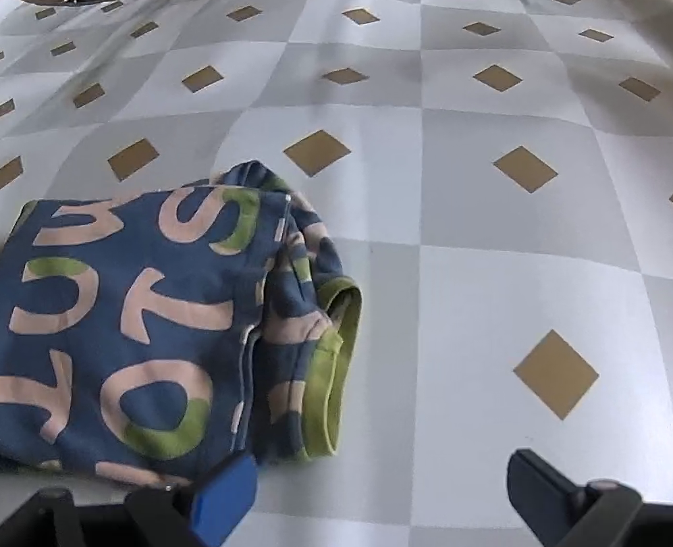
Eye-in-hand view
depth at the surface at <556, 243> ... 0.35 m
more remote of the surface at <123, 493> and the surface at <465, 105> ... the surface at <465, 105>
real distance the surface at <123, 493> to the surface at <556, 243> ... 0.34 m
straight-line distance the surface at <431, 398> to the surface at <580, 161> ... 0.28 m
deeper object, the surface at <146, 173> vs the surface at <431, 398> ... the surface at <146, 173>
